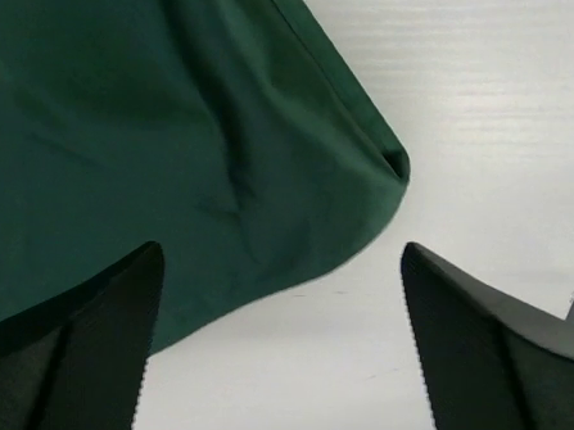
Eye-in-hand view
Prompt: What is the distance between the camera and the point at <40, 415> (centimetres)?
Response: Around 7.9 cm.

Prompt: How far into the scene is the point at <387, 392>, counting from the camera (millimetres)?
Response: Around 288 mm.

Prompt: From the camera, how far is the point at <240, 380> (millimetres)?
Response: Around 277 mm.

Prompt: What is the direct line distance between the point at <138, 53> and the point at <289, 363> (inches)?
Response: Around 6.9 in.

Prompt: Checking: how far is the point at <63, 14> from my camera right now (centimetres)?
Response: Around 16.7 cm.

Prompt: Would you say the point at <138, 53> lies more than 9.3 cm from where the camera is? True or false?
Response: True.

